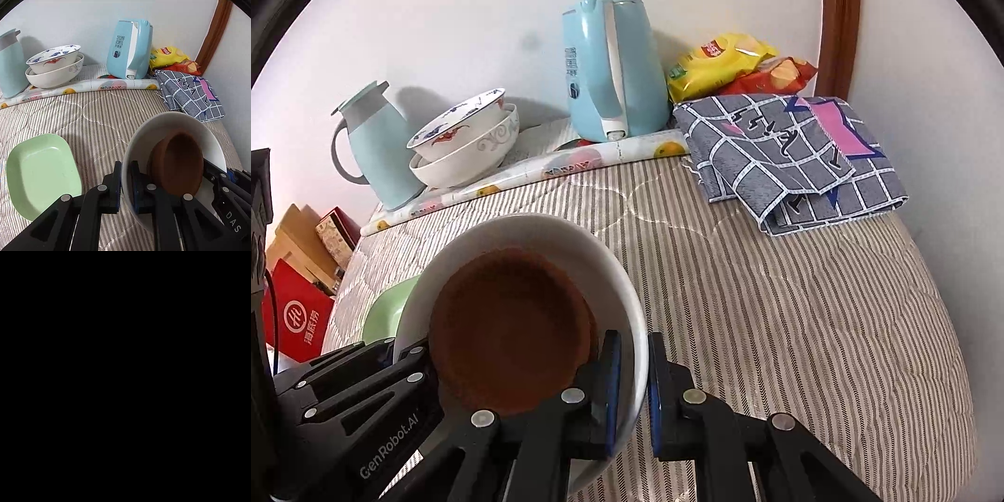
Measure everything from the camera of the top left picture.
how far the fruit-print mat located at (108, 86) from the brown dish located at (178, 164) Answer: Roughly 27.1 centimeters.
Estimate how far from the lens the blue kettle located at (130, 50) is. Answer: Roughly 28.9 centimeters.
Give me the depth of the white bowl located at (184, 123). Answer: Roughly 12.2 centimeters.
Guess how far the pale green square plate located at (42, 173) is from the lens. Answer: Roughly 16.2 centimeters.
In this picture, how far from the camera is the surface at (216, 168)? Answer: Roughly 9.6 centimeters.
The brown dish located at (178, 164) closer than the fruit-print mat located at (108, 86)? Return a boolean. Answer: True
